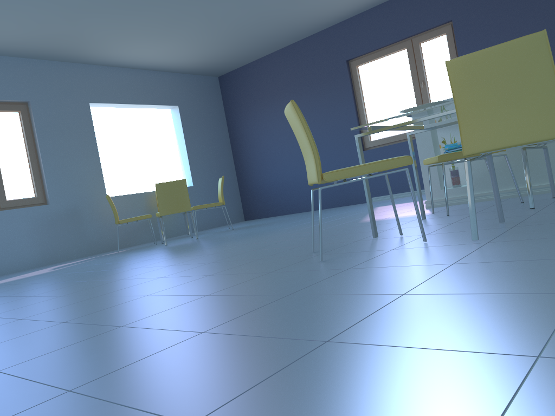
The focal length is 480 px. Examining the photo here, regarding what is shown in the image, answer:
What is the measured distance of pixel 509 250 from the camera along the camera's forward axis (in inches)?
61.3

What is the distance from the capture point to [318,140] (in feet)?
23.1

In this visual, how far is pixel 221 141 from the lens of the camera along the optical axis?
26.5 feet

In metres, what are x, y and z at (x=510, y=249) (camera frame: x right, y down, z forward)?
(0.76, 0.14, 1.57)

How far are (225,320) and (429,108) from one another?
4.80ft

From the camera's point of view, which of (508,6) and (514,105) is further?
(508,6)

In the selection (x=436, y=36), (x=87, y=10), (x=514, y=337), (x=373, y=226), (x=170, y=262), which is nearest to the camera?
(x=514, y=337)

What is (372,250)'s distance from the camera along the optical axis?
2107mm

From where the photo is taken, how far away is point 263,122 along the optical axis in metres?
7.69

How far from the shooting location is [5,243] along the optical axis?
5369 mm

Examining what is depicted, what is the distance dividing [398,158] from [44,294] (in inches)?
82.2

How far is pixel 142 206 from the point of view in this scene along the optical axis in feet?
22.2

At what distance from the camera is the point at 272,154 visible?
764 centimetres

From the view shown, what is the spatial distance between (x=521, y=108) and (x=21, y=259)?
17.8 ft

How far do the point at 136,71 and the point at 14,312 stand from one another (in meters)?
5.40

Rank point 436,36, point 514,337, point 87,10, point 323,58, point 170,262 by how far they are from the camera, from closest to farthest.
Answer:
point 514,337 → point 170,262 → point 87,10 → point 436,36 → point 323,58

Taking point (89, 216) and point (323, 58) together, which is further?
point (323, 58)

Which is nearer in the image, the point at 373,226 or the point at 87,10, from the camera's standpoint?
the point at 373,226

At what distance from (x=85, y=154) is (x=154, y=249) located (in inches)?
82.6

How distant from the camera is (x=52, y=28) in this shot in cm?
512

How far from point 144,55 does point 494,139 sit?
5.64 meters

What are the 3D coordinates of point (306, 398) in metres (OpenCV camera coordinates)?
(0.04, 0.29, 0.72)

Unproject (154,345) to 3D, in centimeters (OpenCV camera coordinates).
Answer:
(-30, 34, 118)
